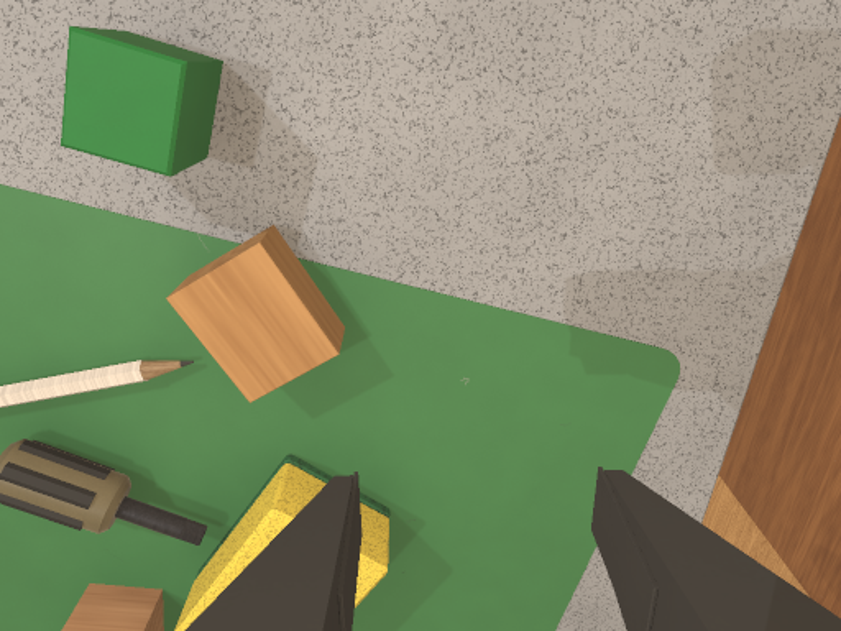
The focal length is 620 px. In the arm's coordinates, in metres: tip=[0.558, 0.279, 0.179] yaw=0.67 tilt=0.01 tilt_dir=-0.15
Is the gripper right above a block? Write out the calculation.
Block: pixel (260, 314)
Where the gripper would land: (435, 242)
Gap right in the image: about -0.068 m
Gap up in the image: about -0.019 m
Image right, in the arm's axes = (cos(yaw), sin(yaw)) = (cos(0.67), sin(0.67)) = (0.784, 0.621)
Image up, in the arm's axes = (-sin(yaw), cos(yaw)) = (-0.621, 0.784)
Move = gap right * image right + gap up * image up = -0.068 * (0.784, 0.621) + (-0.019) * (-0.621, 0.784) = (-0.042, -0.057) m
New position = tip + move = (0.558, 0.279) + (-0.042, -0.057) = (0.516, 0.222) m
Length of the move = sqrt((-0.042)^2 + (-0.057)^2) = 0.071 m
Lined up (within 0.02 m)? 0.071 >= 0.02, so no
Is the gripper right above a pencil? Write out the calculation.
Pencil: pixel (86, 380)
Where the gripper would land: (435, 242)
Gap right in the image: about -0.147 m
Gap up in the image: about -0.054 m
Image right, in the arm's axes = (cos(yaw), sin(yaw)) = (cos(0.67), sin(0.67)) = (0.784, 0.621)
Image up, in the arm's axes = (-sin(yaw), cos(yaw)) = (-0.621, 0.784)
Move = gap right * image right + gap up * image up = -0.147 * (0.784, 0.621) + (-0.054) * (-0.621, 0.784) = (-0.082, -0.134) m
New position = tip + move = (0.558, 0.279) + (-0.082, -0.134) = (0.476, 0.145) m
Length of the move = sqrt((-0.082)^2 + (-0.134)^2) = 0.157 m
Lined up (within 0.02 m)? 0.157 >= 0.02, so no
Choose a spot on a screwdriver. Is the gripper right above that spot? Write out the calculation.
Screwdriver: pixel (81, 493)
Where the gripper would land: (435, 242)
Gap right in the image: about -0.153 m
Gap up in the image: about -0.101 m
Image right, in the arm's axes = (cos(yaw), sin(yaw)) = (cos(0.67), sin(0.67)) = (0.784, 0.621)
Image up, in the arm's axes = (-sin(yaw), cos(yaw)) = (-0.621, 0.784)
Move = gap right * image right + gap up * image up = -0.153 * (0.784, 0.621) + (-0.101) * (-0.621, 0.784) = (-0.057, -0.174) m
New position = tip + move = (0.558, 0.279) + (-0.057, -0.174) = (0.501, 0.105) m
Length of the move = sqrt((-0.057)^2 + (-0.174)^2) = 0.183 m
Lined up (within 0.02 m)? 0.183 >= 0.02, so no
